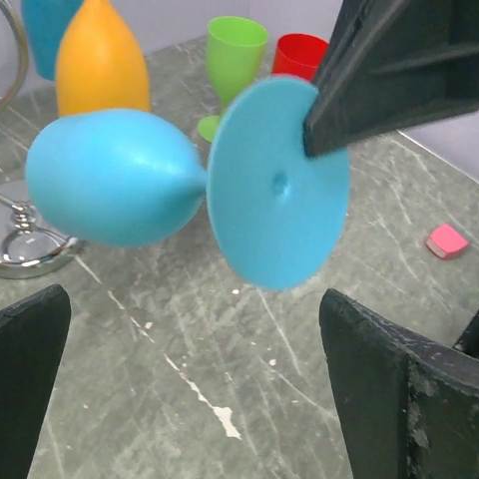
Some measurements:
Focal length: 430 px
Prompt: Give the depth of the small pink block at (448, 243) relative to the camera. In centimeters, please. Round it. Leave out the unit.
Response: 59

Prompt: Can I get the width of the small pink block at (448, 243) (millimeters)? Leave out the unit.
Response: 43

